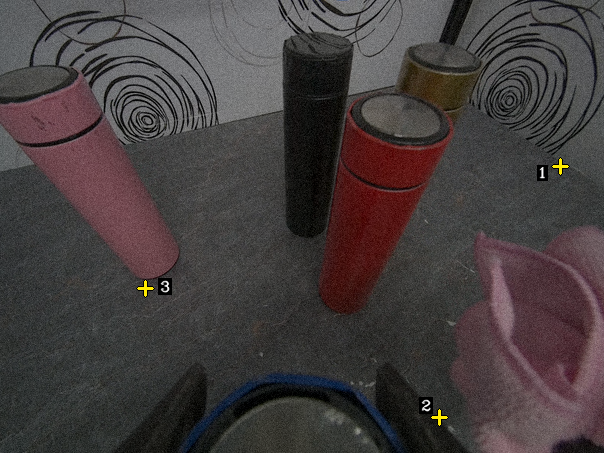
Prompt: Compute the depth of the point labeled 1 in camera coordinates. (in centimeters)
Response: From where the picture was taken, the point labeled 1 is about 49.6 cm away.

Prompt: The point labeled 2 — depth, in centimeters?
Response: From the lens, the point labeled 2 is about 25.2 cm away.

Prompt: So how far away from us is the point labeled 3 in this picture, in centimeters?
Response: By my estimate, the point labeled 3 is 31.9 cm from the camera.

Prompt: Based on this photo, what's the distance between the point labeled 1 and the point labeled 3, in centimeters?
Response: The direct distance between the point labeled 1 and the point labeled 3 works out to 73.1 cm.

